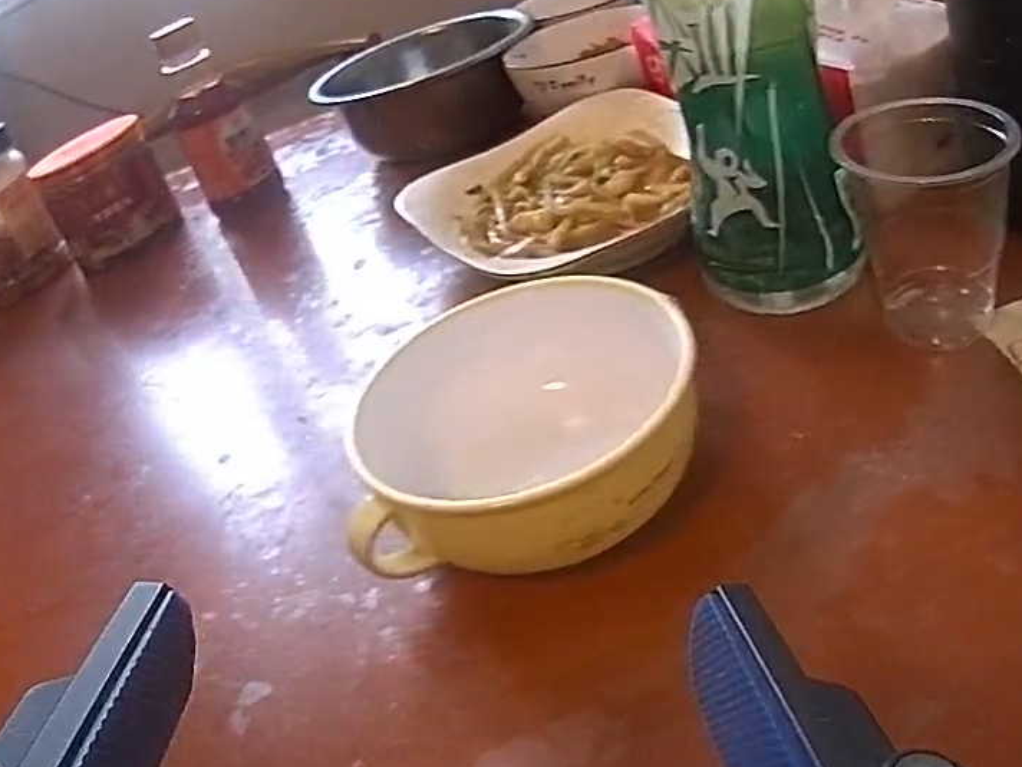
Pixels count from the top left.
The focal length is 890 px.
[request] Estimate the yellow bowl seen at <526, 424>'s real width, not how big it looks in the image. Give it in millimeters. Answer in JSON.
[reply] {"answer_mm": 112}
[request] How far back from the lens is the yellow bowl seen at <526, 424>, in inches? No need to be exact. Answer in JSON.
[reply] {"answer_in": 12}
